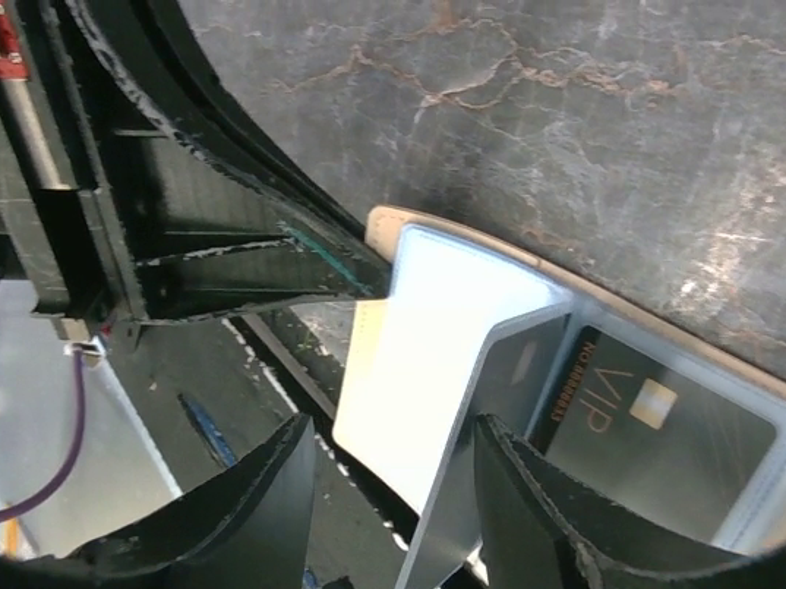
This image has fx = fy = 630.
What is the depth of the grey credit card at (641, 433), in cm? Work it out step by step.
Real size ≈ 5.3 cm
Edges: (554, 387), (744, 488)
Apparent size = √((744 - 554)² + (488 - 387)²) = 215 px
Depth = focal length · real size / apparent size = 630 · 5.3 / 215 = 15.5 cm
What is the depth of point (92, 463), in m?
0.483
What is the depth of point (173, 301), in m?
0.208
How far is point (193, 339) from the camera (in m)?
0.355
